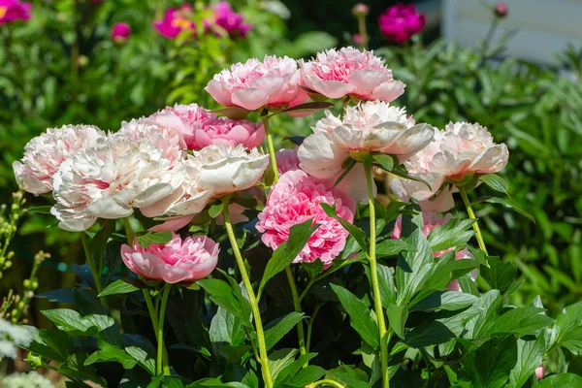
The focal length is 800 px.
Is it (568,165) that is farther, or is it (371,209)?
(568,165)

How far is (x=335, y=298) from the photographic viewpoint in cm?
102

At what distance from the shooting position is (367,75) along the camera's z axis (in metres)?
1.02

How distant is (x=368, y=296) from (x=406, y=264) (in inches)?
3.6

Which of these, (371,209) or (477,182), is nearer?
(371,209)

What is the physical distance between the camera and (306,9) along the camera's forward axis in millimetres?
6852

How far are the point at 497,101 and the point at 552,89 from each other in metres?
0.25

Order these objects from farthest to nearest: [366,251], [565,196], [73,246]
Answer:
[73,246], [565,196], [366,251]

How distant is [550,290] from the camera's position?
259 centimetres

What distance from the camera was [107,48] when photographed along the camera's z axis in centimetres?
381

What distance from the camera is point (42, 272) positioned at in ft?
10.3

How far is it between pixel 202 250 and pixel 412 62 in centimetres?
214

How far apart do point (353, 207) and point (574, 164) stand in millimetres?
1815

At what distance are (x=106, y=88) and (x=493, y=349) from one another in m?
2.78

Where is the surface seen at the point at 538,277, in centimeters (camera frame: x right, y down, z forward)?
(80, 27, 259)

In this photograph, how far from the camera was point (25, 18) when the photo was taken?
11.3 ft

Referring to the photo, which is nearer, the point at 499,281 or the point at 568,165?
the point at 499,281

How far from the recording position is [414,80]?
9.52 ft

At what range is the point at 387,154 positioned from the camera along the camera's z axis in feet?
3.15

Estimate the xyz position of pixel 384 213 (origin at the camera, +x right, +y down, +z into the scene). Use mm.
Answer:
(124, 26, 1055)

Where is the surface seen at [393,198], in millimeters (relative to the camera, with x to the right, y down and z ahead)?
(284, 12, 2221)

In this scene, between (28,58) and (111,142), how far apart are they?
2828 mm

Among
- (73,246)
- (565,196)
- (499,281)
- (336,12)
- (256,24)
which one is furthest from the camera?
(336,12)
